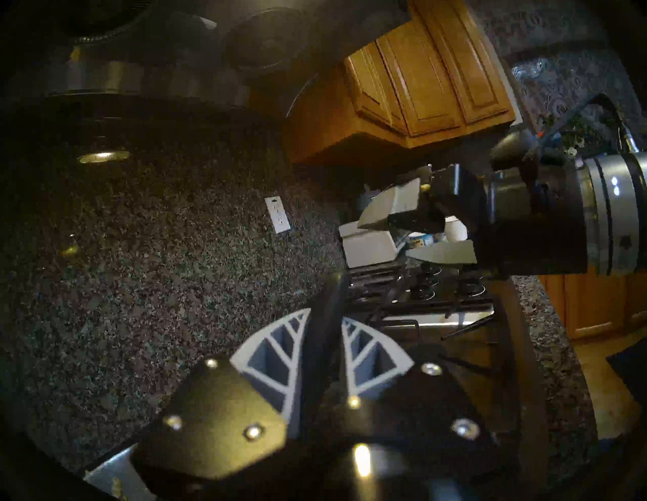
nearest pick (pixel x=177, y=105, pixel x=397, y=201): Pixel x=397, y=201.
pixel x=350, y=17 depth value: 483 millimetres.
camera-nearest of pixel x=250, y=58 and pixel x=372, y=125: Pixel x=250, y=58.
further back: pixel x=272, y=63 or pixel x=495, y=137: Pixel x=495, y=137.
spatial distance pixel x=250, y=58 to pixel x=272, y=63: 69 millimetres.
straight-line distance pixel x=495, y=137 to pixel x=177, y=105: 1891 millimetres.
